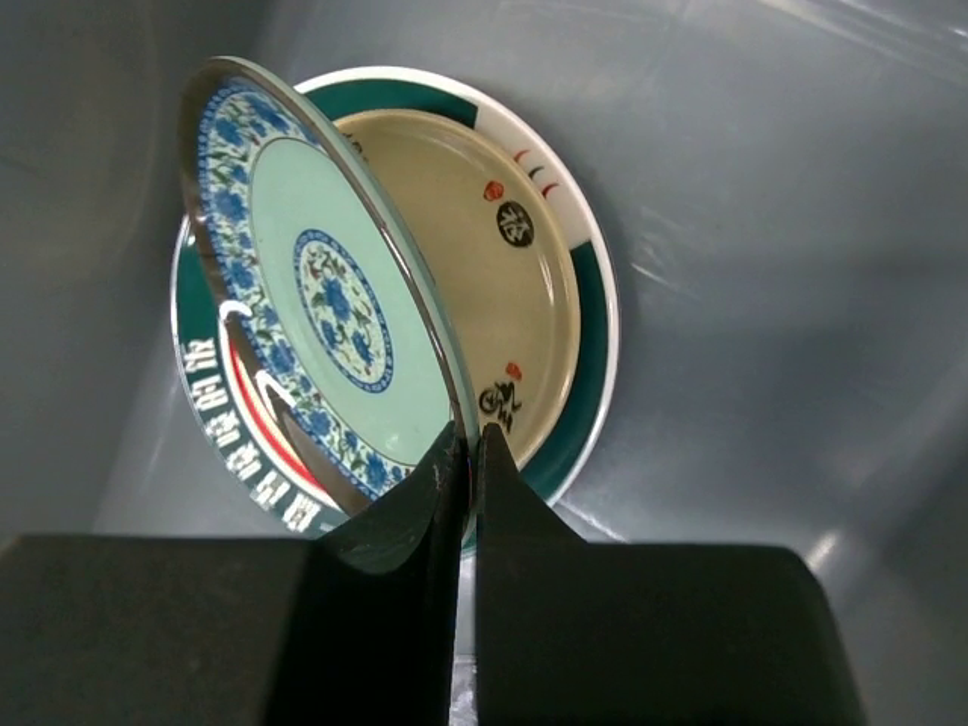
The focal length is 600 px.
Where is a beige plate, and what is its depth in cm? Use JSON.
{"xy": [486, 230], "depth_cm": 22.0}
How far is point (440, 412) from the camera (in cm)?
16.1
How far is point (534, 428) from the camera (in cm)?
22.2
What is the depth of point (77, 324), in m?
0.25
